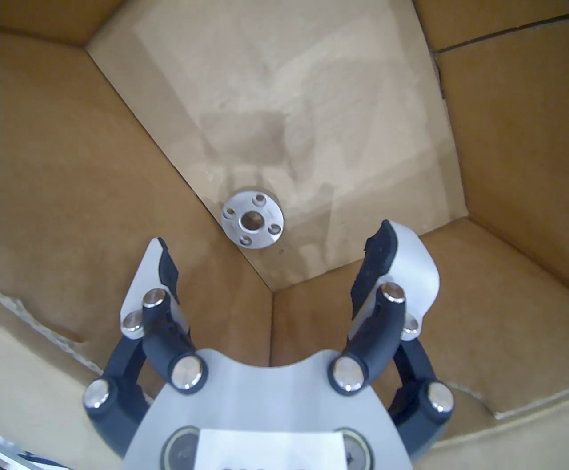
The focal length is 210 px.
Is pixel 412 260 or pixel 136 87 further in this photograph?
pixel 136 87

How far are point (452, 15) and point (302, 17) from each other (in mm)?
90

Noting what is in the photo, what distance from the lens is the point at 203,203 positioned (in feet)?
0.674

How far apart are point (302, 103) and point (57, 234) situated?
17.1 cm

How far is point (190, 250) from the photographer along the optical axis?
16.7 centimetres

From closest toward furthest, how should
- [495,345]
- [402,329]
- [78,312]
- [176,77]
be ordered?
1. [402,329]
2. [78,312]
3. [495,345]
4. [176,77]

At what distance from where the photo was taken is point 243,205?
0.189m

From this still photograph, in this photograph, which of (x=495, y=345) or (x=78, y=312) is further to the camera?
(x=495, y=345)

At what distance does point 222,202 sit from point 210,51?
0.117 meters

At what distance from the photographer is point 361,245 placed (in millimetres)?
218

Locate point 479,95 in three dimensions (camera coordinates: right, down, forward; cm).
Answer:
(12.7, -8.1, 11.7)

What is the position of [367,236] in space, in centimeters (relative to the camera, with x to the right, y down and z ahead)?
(9.3, 1.0, 21.2)

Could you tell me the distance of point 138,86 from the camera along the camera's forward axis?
0.159 metres

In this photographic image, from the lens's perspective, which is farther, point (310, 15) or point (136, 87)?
point (136, 87)

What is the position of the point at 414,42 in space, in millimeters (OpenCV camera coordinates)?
(99, -129, 136)

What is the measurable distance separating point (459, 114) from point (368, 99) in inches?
2.66

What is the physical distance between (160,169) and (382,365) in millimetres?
190

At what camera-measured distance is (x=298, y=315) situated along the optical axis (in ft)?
0.696

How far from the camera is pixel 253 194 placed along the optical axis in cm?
18.6

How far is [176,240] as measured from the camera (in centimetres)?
15.9

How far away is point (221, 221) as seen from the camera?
211 mm

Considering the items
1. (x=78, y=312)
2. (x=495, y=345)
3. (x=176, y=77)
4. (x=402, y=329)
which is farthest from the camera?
(x=176, y=77)

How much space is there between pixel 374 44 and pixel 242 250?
0.205m
